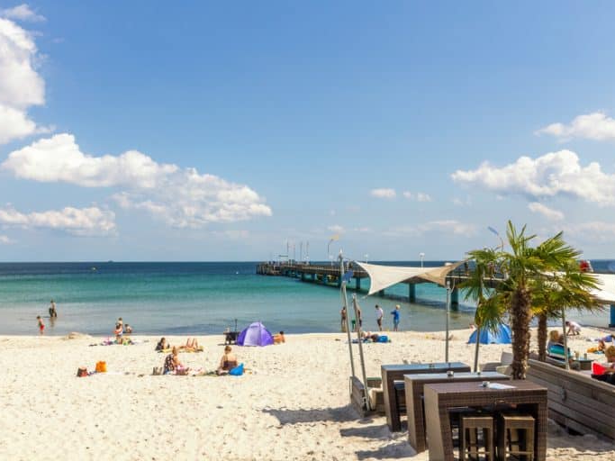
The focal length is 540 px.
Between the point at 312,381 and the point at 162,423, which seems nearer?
the point at 162,423

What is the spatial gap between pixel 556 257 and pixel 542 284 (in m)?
0.44

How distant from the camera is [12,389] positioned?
38.3ft

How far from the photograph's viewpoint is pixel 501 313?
25.5ft

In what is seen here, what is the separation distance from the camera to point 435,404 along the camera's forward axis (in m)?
5.52

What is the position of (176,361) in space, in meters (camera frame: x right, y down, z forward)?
(-3.30, 3.31, 13.61)

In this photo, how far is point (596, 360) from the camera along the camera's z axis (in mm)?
13305

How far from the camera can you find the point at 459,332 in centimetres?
2553

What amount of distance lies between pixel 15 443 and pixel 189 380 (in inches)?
196

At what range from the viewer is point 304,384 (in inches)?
461

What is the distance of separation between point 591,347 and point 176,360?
13.6m

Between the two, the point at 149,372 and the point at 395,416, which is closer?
the point at 395,416

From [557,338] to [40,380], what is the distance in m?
13.0

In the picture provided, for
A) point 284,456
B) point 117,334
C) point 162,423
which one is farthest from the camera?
point 117,334

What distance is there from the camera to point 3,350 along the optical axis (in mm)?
19984

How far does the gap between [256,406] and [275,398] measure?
697 millimetres

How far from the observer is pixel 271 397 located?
10.5 metres

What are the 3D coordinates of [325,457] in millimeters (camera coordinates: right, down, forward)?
(226, 2853, 6752)

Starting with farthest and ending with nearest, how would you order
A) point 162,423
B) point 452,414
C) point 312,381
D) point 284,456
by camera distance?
point 312,381 → point 162,423 → point 284,456 → point 452,414

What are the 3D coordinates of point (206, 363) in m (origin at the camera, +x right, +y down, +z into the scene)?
(-2.86, 3.78, 15.31)

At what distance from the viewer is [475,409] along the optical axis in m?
5.68

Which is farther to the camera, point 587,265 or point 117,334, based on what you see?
point 117,334

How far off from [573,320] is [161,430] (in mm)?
30135
